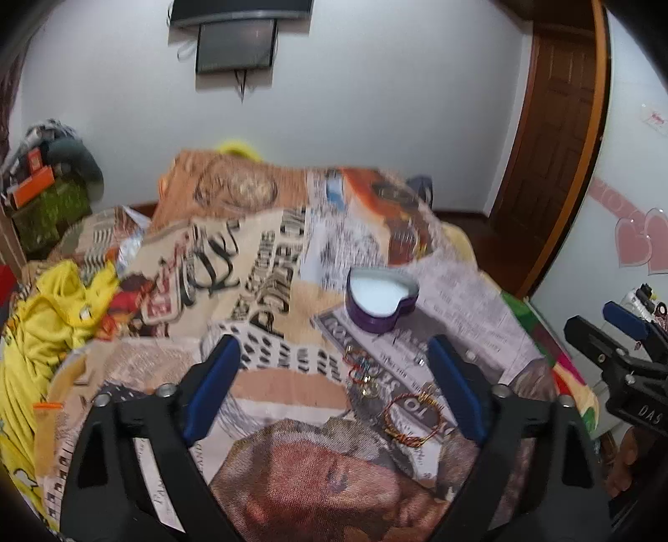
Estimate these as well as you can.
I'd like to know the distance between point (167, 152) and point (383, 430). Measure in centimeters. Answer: Around 156.2 centimeters
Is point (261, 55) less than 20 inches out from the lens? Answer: No
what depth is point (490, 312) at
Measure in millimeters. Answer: Around 345 millimeters
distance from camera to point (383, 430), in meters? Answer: Around 0.189 meters
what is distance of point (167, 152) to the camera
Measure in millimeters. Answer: Around 1108 millimeters
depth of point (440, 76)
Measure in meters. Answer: Around 1.207 meters
